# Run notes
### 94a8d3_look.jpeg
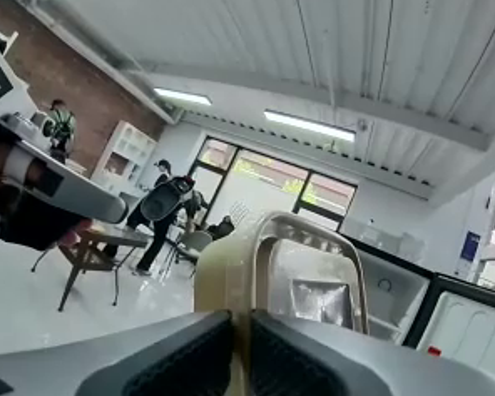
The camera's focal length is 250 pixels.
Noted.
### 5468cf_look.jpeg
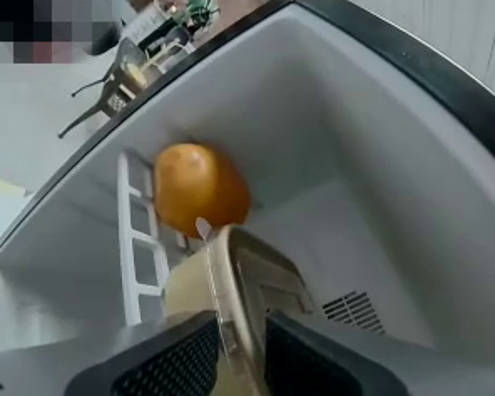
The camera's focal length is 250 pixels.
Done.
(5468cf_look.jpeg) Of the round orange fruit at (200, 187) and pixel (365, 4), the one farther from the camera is pixel (365, 4).
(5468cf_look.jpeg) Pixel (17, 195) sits 0.4 metres from the camera.
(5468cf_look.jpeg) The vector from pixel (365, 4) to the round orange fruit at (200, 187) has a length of 3.4 metres.
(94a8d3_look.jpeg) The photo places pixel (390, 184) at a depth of 4.0 metres.
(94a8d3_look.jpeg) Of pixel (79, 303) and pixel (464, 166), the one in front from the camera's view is pixel (79, 303).
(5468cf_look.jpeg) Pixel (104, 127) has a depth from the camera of 0.2 metres.
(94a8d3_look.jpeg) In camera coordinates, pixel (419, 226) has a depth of 3.7 metres.
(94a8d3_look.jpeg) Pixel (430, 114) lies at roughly 2.2 metres from the camera.
